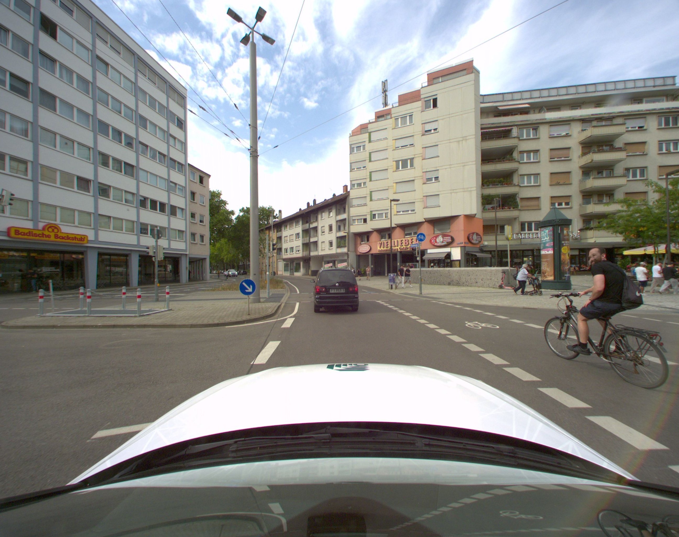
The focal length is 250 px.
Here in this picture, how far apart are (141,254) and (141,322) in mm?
24157

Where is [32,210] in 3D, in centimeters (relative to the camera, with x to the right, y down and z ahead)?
(-2246, -399, 1833)

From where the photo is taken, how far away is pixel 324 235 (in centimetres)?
4658

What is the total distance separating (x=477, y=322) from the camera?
7.56m

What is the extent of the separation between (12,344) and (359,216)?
35652 millimetres

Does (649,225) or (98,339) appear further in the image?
(649,225)

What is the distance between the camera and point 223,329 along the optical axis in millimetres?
8210

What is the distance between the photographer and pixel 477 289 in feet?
57.2

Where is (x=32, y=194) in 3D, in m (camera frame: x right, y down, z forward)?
(-22.39, -5.12, 18.24)

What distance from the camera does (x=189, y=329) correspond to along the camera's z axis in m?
7.65

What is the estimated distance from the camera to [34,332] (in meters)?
7.73

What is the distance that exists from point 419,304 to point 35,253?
30325mm

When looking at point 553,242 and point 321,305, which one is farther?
point 553,242

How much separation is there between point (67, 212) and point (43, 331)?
62.0ft

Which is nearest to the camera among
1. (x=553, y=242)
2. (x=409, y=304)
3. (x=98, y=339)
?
(x=98, y=339)

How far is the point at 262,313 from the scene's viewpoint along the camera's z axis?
30.6 feet

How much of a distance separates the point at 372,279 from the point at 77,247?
29.4m

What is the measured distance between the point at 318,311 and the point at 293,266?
5077 cm

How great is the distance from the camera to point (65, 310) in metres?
12.3

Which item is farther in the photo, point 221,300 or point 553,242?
point 553,242

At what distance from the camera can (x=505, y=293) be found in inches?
600

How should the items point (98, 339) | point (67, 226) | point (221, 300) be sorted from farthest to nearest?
point (67, 226) > point (221, 300) > point (98, 339)

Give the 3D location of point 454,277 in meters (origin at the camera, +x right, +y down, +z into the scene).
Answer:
(8.86, 0.86, 20.38)
